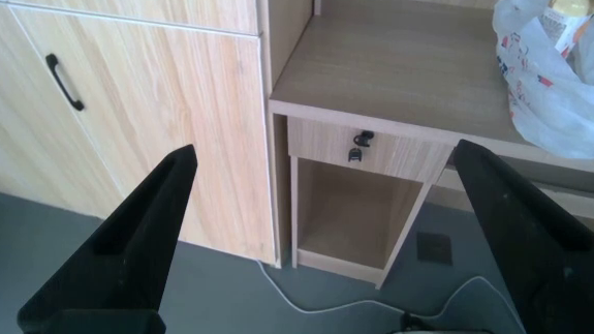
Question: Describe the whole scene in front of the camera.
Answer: Pale wood-look furniture stands on a dark grey floor, with closed panels on the left and open shelving on the right. A thin, light-coloured cable runs across the floor, and a whitish plastic bag sits at the upper right. Two black gripper fingers reach in from the sides of the view.

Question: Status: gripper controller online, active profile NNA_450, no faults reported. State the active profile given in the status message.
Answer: NNA_450

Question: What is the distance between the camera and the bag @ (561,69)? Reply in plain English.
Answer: The image puts the bag @ (561,69) at a depth of 17.5 inches.

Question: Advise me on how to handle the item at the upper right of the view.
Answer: Pinch the gathered plastic firmly and lift slowly so that the thin material doesn't tear or spill what's inside.

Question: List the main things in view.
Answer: Cabinet, shelves, drawer, plastic bag, cable, gripper fingers

